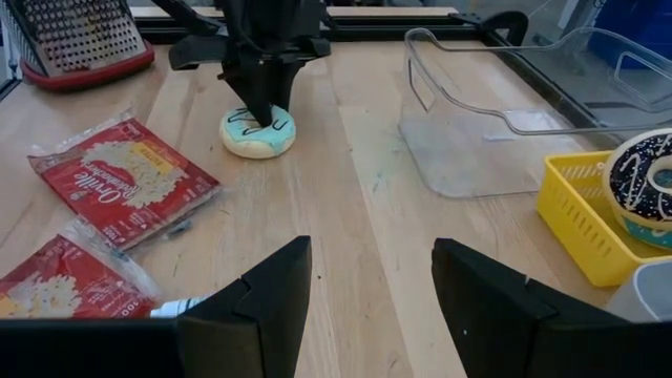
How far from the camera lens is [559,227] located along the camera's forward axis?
0.298 m

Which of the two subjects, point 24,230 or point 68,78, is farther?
point 68,78

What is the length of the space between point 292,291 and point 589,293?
0.287 m

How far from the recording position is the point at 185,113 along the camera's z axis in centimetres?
42.0

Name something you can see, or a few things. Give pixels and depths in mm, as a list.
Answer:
- donut (259,130): 358 mm

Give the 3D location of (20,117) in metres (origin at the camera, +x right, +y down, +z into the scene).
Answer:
(-0.377, -0.087, 0.401)

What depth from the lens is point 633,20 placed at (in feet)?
7.907

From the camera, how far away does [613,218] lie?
31.3 centimetres

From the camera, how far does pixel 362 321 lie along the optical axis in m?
0.243

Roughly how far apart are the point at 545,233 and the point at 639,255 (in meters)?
0.073

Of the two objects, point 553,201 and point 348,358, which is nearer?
point 348,358

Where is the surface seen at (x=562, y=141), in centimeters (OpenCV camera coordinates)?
(27.4, -6.0, 41.2)

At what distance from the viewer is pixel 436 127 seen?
42.2 cm

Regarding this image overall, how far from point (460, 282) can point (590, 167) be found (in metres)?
0.301

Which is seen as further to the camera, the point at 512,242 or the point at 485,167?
the point at 485,167

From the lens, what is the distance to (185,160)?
0.342 m

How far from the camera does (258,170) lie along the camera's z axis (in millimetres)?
352

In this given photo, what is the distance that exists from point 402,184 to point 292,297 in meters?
0.281
